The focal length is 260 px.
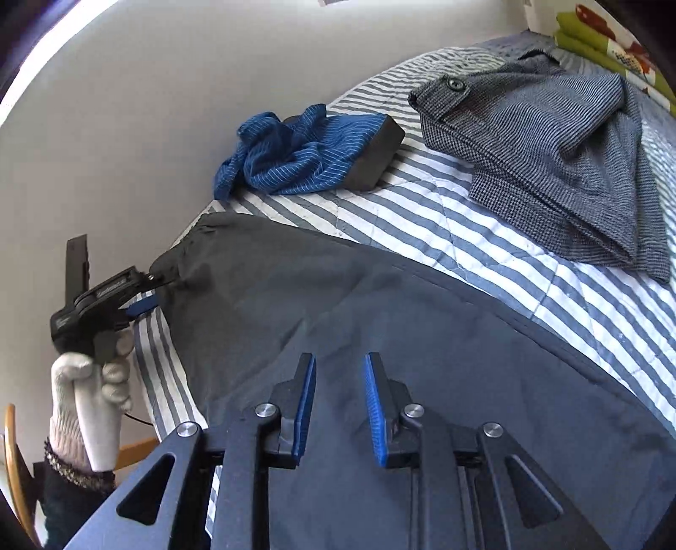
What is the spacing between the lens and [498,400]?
0.428 ft

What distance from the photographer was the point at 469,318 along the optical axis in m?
0.16

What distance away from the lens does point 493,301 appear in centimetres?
16.2

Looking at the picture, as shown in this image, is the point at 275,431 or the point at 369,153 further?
the point at 369,153

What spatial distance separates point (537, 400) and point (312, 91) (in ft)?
2.36

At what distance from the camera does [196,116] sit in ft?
1.34

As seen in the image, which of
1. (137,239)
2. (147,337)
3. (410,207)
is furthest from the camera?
(137,239)

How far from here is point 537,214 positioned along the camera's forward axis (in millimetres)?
166

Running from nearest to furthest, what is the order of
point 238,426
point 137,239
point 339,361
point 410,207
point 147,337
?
point 238,426 → point 339,361 → point 410,207 → point 147,337 → point 137,239

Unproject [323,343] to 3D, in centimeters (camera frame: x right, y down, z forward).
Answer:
(-1.1, 4.0, 19.6)

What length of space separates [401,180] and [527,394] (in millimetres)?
235

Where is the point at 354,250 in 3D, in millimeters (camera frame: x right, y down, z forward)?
(14, -35, 224)

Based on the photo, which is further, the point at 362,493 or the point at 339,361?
the point at 339,361

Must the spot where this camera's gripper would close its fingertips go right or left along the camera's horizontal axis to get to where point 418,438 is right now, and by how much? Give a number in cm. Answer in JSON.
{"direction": "right", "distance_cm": 2.2}

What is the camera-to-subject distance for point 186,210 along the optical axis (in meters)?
0.49

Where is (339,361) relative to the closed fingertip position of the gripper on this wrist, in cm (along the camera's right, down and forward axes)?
(0.0, 1.5, 5.7)

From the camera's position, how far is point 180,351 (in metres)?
0.26

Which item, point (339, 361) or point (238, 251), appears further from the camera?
point (238, 251)

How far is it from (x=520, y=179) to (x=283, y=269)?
0.23 m

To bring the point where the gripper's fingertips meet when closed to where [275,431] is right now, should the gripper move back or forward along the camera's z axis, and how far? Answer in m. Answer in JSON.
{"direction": "back", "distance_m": 0.060}

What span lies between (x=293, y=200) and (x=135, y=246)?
427mm

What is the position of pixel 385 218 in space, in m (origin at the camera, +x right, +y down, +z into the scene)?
(0.046, -0.070, 0.243)

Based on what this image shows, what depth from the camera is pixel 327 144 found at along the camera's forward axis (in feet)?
1.02

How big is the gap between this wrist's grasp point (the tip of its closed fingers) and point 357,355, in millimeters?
57

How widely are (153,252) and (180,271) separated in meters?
0.27

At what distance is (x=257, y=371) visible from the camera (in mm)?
210

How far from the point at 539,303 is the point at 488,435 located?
14.7cm
